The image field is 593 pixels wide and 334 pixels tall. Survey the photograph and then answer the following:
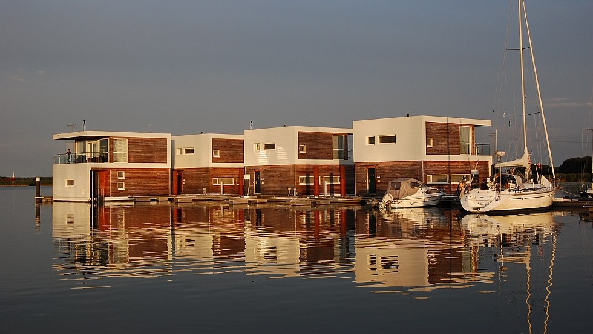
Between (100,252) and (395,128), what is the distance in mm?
30759

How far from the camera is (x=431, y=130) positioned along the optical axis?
47000 millimetres

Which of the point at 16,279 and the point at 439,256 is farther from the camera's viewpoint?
the point at 439,256

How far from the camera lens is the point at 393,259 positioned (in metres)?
18.0

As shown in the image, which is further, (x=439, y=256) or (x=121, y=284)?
(x=439, y=256)

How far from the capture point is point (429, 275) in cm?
1516

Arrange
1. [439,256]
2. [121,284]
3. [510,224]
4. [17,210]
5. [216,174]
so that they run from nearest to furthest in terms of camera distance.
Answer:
[121,284], [439,256], [510,224], [17,210], [216,174]

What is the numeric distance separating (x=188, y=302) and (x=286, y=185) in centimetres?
4070

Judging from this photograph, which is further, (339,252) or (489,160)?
(489,160)

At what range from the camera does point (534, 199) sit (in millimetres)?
37750

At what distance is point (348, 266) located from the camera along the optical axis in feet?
55.1

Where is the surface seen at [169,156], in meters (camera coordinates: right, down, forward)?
(-11.18, -0.91, 58.66)

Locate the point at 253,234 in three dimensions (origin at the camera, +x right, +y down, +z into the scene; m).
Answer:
(-1.66, 2.61, 25.58)

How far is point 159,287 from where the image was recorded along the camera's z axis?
14.1m

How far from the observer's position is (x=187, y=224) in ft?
101

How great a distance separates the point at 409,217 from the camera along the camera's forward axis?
3456 cm

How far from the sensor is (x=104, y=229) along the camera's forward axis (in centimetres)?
2886

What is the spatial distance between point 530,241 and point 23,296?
16088 mm

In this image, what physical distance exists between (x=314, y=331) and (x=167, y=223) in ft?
74.7

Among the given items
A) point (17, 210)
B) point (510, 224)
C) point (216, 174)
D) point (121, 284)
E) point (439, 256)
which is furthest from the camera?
point (216, 174)

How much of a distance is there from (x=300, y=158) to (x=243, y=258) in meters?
34.5

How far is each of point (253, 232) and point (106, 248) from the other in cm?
693

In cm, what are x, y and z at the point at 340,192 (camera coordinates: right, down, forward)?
(342, 195, 5109)
